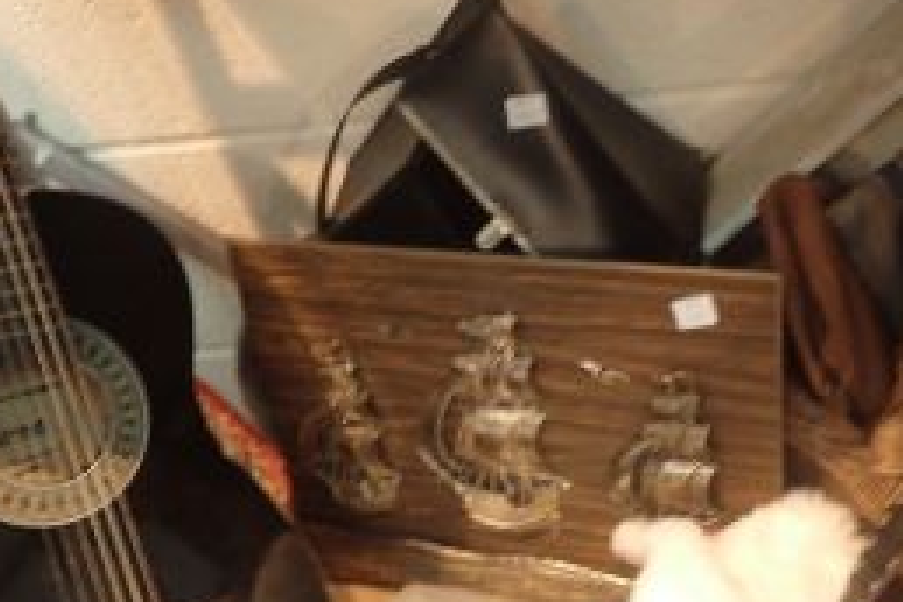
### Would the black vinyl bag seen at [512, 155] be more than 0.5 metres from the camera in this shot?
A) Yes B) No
A

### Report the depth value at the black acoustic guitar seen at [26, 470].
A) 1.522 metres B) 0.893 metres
B

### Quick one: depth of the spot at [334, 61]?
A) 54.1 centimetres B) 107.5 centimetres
B

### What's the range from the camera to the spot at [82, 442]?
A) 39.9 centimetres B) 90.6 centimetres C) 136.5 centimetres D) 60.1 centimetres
B

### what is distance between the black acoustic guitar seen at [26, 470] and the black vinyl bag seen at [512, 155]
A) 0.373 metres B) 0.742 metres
A

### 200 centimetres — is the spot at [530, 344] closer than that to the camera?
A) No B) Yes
B

